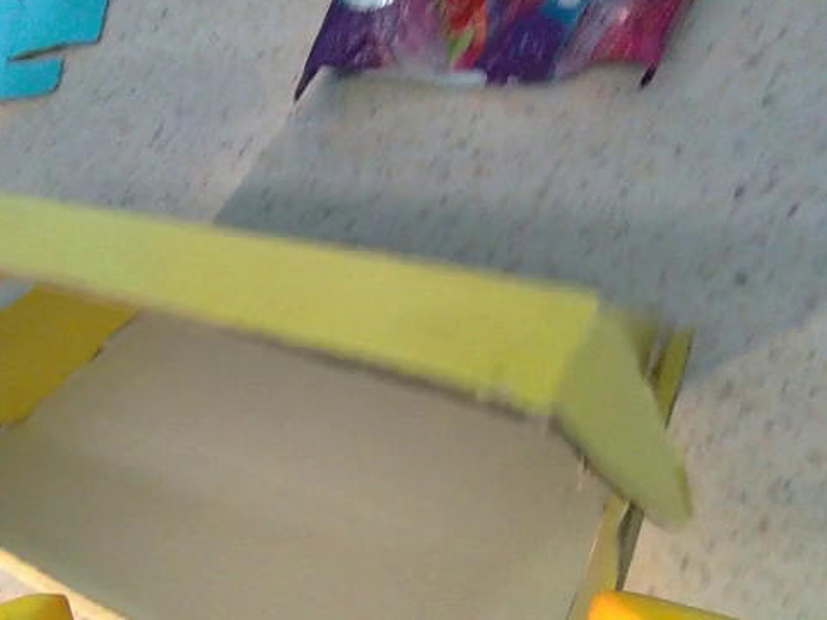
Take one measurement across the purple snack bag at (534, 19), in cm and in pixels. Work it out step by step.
Physical size ≈ 12.9 cm
Edges: (320, 30), (682, 13)
Size in pixels = √((682 − 320)² + (30 − 13)²) = 362 px
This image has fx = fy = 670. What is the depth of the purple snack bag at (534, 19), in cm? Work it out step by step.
Distance = focal length × physical size / size in pixels = 670 × 12.9 / 362 = 23.9 cm
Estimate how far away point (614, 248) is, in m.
0.225
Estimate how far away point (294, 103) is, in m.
0.302
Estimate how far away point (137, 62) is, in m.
0.355
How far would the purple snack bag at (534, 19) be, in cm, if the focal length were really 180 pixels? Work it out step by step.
Distance = focal length × physical size / size in pixels = 180 × 12.9 / 362 = 6.4 cm
